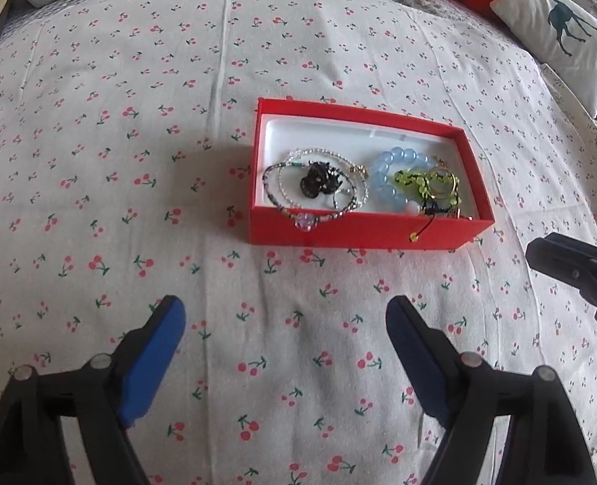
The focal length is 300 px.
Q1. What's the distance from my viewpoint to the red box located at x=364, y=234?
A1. About 0.20 m.

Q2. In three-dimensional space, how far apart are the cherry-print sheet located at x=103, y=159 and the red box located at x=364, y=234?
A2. About 0.23 m.

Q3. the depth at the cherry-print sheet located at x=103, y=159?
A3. About 0.21 m.

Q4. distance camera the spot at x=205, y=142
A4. About 0.24 m.

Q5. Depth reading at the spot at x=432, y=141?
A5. About 0.23 m.

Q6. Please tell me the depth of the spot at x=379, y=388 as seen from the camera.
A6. About 0.18 m.

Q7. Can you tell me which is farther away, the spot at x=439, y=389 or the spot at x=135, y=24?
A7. The spot at x=135, y=24.

